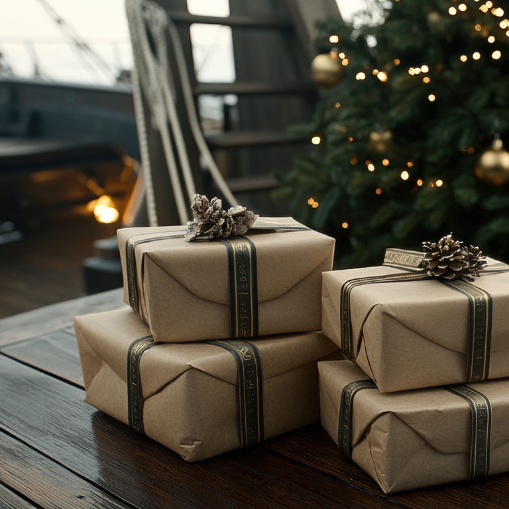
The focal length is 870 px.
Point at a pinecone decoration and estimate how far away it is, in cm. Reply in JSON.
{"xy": [217, 219], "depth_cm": 84.5}
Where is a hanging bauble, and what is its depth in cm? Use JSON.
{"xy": [327, 69], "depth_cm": 178.1}
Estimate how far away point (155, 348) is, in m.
0.83
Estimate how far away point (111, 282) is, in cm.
216.9
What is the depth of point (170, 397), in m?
0.81
